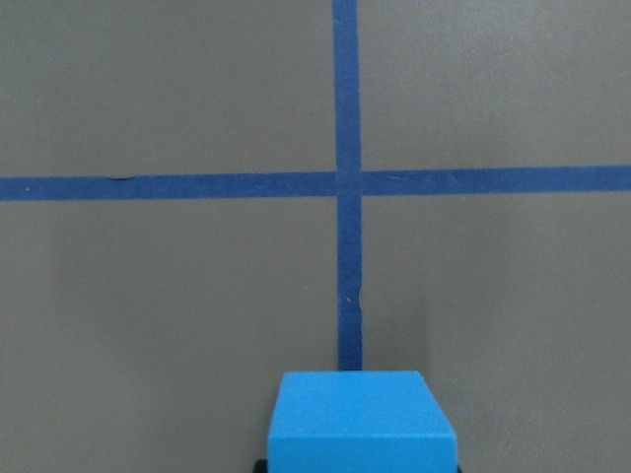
0.1 m: is pixel (239, 372) farther than that from the camera?
yes
0.11 m: is pixel (87, 228) farther than that from the camera?
yes
0.092 m: is pixel (280, 174) farther than that from the camera?
yes
0.08 m: is pixel (38, 448) farther than that from the camera?
yes
